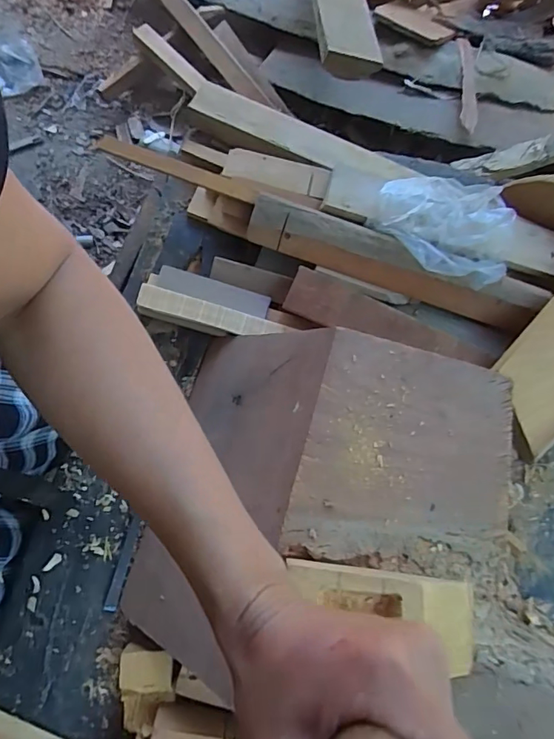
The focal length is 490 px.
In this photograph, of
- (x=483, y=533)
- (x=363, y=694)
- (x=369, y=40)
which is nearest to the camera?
(x=363, y=694)

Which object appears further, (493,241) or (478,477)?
(493,241)

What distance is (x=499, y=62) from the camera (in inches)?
44.50

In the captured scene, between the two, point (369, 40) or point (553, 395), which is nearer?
point (553, 395)

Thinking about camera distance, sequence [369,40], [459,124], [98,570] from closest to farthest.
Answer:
[98,570] → [369,40] → [459,124]

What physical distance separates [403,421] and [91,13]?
157.3 centimetres

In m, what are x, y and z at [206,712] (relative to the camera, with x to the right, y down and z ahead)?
(-0.067, 0.325, 0.461)

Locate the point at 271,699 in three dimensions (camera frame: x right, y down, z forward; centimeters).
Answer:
(-0.2, 11.8, 17.3)

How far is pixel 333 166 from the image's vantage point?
60.8 cm

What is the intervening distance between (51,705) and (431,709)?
50.3 centimetres

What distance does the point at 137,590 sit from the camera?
20.12 inches

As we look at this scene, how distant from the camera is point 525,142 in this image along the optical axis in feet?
3.394

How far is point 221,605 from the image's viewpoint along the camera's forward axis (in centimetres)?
21.2

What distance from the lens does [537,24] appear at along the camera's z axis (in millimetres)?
1190

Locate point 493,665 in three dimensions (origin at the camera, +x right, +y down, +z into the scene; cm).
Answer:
(16.9, 23.2, 37.9)

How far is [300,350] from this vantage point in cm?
47.3

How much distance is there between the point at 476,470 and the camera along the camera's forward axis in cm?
41.2

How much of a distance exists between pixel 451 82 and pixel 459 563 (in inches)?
44.88

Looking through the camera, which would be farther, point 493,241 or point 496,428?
point 493,241

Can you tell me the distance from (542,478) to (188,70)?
1316 millimetres

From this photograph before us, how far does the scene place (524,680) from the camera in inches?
14.82

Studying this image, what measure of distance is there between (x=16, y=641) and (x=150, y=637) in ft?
0.521

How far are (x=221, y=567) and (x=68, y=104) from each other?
153.5 centimetres
